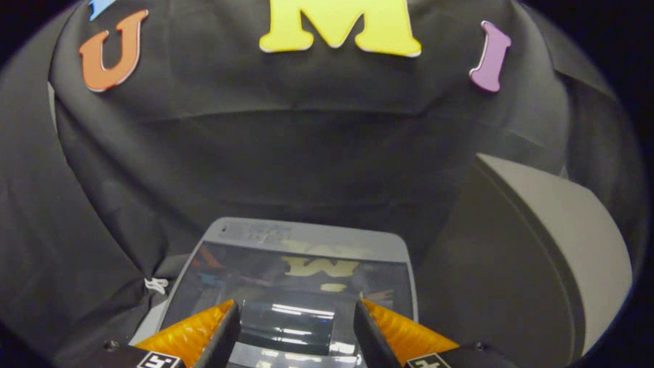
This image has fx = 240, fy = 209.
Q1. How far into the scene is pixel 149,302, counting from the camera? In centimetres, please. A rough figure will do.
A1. 86 centimeters, roughly.

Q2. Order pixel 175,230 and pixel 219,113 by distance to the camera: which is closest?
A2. Pixel 219,113, it seems.

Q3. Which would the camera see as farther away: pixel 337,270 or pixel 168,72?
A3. Pixel 168,72 is further away.

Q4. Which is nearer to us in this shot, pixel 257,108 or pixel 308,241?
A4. Pixel 308,241 sits closer.

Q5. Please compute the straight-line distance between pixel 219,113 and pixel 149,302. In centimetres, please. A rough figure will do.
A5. roughly 118 centimeters

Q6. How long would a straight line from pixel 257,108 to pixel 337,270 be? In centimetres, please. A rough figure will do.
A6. Best guess: 46 centimeters.

